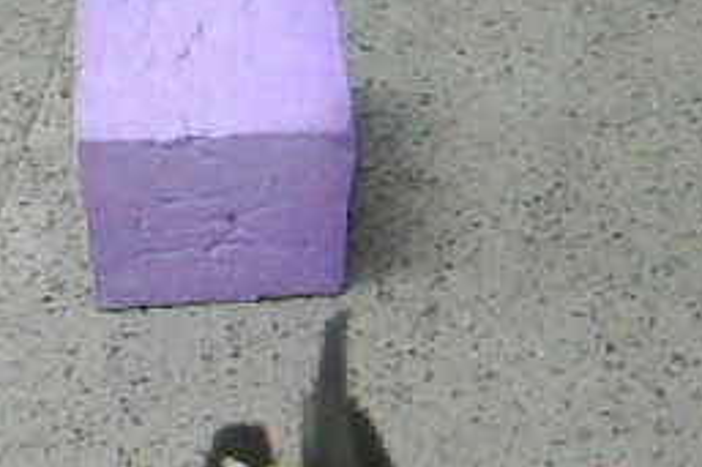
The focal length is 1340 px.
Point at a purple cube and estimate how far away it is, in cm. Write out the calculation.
Position in the image: (211, 69)
Endpoints: (78, 130), (353, 123)
Size in pixels = sqrt((353 - 78)**2 + (130 - 123)**2) = 275 px
Physical size ~ 5.7 cm
Distance from the camera = focal length * physical size / size in pixels = 1340 * 5.7 / 275 = 27.8 cm
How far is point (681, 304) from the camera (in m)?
0.319
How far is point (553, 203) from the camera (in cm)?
34.0
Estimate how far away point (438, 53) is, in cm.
37.5
